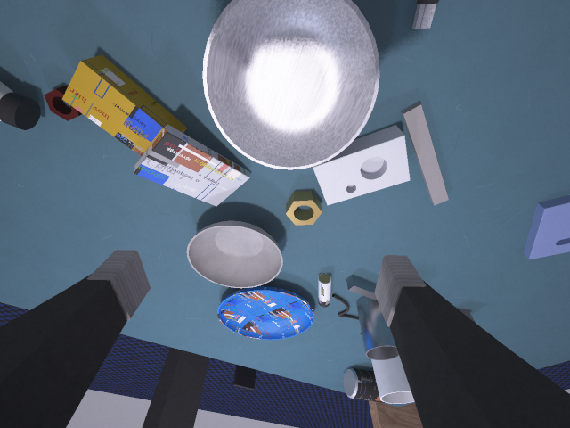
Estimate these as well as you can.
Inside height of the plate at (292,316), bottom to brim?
2.2 cm
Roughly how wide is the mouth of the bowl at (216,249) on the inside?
12.2 cm
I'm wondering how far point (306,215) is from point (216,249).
14.5 cm
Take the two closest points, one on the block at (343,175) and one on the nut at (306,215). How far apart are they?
1.2 cm
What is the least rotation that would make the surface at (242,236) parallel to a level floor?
0 degrees
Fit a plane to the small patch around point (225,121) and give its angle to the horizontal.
51 degrees
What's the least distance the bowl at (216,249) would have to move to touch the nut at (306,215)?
3.3 cm
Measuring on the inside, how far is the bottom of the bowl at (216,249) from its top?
3.3 cm
